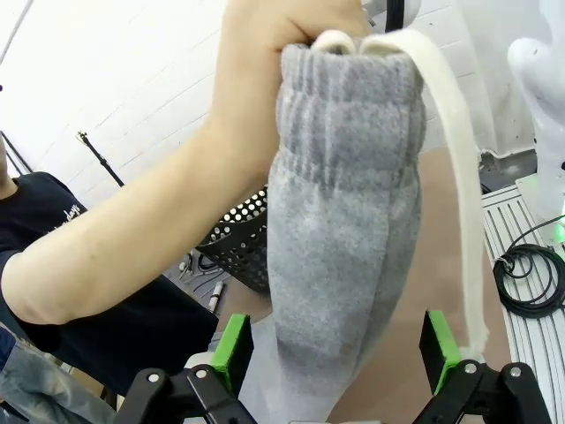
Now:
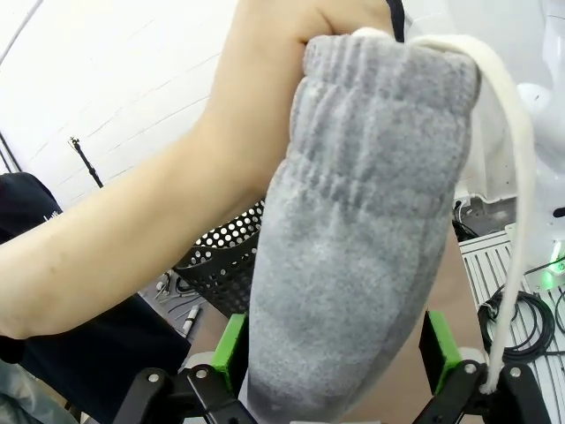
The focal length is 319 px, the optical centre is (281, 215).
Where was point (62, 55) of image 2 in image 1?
[59, 53]
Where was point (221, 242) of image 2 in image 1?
[238, 216]
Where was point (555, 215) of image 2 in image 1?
[563, 167]
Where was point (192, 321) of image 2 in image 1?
[217, 297]
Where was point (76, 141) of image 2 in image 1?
[84, 135]
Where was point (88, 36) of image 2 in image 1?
[83, 31]
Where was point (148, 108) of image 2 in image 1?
[152, 93]
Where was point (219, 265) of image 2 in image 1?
[238, 239]
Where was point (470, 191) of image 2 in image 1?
[480, 147]
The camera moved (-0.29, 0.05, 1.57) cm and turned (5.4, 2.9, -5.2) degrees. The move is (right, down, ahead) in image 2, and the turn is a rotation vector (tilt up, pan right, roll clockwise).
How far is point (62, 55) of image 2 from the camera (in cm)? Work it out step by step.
In image 1: (59, 53)
Lens distortion: too large to triangulate
Depth: about 166.1 cm
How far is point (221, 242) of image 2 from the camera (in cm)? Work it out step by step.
In image 1: (238, 216)
Lens distortion: small
Without the rotation = (238, 216) rotated by (-5.4, -2.9, 5.2) degrees = (220, 242)
Parallax in x = 220 - 221 = -1 px, too small to triangulate
Depth: about 74.1 cm
